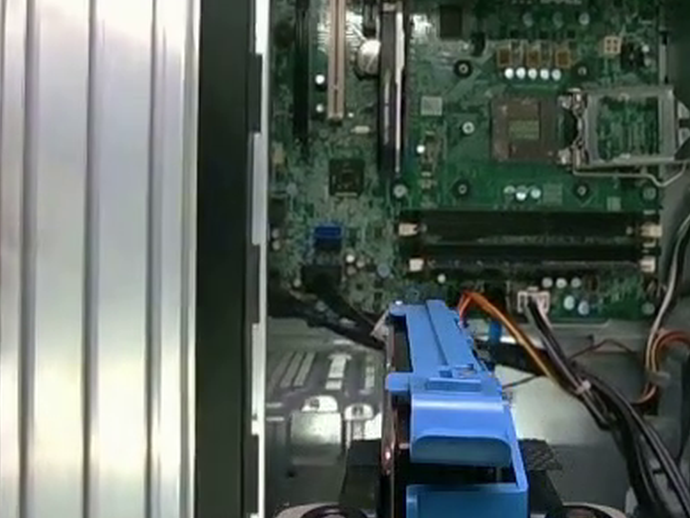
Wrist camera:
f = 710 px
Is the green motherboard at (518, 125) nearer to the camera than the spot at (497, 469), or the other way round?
The spot at (497, 469) sits closer.

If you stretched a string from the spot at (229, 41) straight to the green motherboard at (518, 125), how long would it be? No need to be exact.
21cm

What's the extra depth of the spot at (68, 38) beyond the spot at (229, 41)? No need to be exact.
18cm farther.

